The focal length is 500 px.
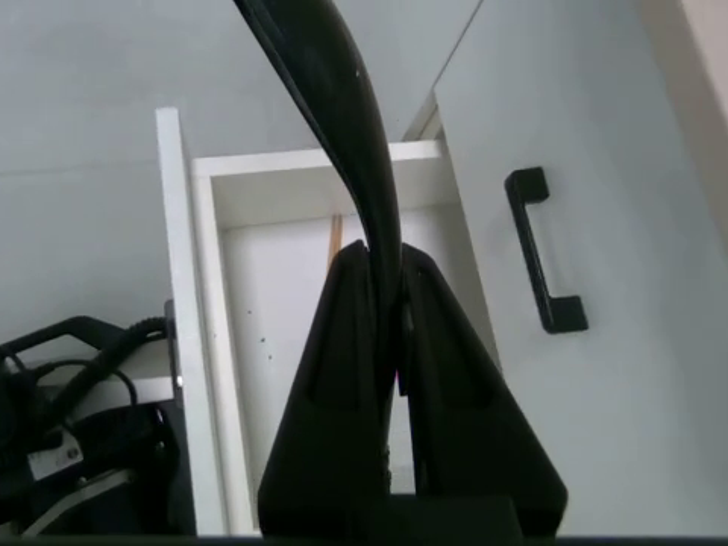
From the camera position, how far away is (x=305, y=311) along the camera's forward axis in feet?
1.795

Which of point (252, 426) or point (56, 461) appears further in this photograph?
point (56, 461)

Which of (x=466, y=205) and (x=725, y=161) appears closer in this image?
(x=725, y=161)

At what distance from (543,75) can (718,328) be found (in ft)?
0.556

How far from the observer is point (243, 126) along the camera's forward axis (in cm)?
95.2

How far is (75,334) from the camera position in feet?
2.144

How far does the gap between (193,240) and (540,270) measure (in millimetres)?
271

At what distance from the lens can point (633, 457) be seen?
0.264 meters

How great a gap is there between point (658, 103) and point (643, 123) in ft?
0.037

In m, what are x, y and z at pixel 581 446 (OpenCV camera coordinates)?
(0.132, 0.106, 0.305)

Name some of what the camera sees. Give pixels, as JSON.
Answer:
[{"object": "black long-handled spoon", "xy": [326, 91]}]

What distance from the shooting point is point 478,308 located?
0.576 metres

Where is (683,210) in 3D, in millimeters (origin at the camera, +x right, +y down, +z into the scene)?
(136, -27, 215)

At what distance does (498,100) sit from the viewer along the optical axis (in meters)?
0.346

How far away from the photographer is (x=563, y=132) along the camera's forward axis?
0.285 meters

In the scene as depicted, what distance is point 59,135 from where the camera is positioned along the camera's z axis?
3.035 ft

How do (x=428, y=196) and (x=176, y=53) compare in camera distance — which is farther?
(x=176, y=53)

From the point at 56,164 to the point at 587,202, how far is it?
0.967 m
